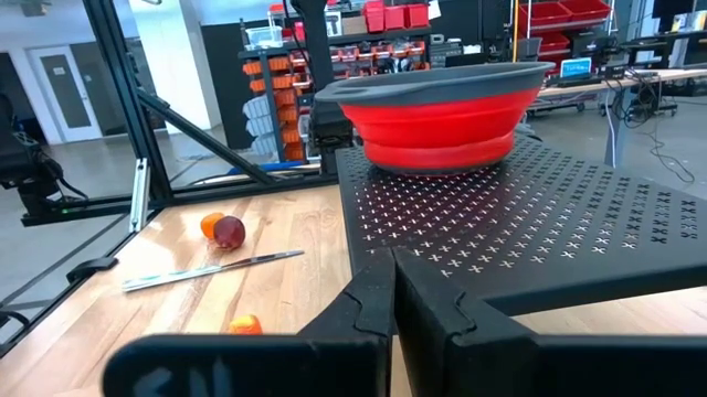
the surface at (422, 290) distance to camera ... 2.9 in
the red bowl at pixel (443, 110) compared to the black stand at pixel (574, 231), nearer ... the black stand
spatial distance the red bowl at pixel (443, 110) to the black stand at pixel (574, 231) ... 4.6 in
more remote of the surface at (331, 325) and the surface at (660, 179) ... the surface at (660, 179)
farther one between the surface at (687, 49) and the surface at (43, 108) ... the surface at (43, 108)
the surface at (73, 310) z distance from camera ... 16.8 in
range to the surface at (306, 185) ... 29.6 in
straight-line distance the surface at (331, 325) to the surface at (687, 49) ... 234.7 in
